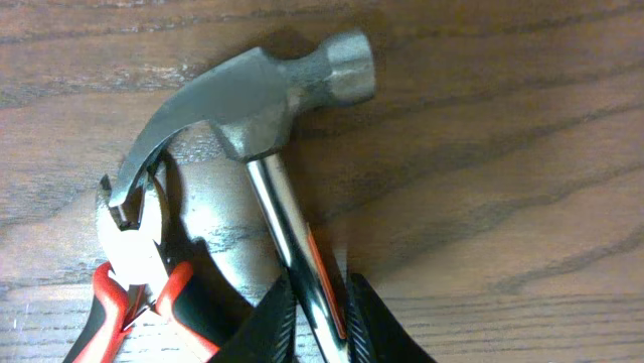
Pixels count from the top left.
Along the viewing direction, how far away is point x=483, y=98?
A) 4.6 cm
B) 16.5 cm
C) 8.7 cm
C)
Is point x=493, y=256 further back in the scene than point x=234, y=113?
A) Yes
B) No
A)
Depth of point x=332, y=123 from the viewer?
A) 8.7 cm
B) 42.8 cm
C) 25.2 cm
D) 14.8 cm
A)
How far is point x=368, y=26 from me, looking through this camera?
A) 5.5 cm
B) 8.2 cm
B)
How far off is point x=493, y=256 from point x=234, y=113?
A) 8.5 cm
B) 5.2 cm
A)
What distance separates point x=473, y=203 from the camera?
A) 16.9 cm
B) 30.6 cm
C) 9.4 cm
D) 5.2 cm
C)
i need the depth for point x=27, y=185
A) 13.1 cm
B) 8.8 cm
B)
